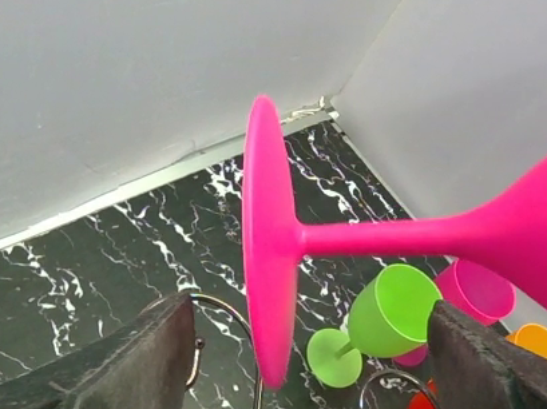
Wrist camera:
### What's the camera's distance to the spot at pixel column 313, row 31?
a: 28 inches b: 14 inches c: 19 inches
a

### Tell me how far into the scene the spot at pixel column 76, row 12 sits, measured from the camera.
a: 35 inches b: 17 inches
b

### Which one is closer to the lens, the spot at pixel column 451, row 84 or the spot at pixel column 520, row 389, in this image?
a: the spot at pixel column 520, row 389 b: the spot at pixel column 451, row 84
a

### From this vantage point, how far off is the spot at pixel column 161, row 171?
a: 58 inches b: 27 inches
b

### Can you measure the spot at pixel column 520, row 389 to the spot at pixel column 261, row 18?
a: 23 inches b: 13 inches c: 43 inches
a

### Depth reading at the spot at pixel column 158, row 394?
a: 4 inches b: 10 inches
a

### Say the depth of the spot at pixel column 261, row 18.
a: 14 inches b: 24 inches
b

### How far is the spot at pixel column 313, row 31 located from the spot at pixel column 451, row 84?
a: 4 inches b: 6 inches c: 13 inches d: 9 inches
d

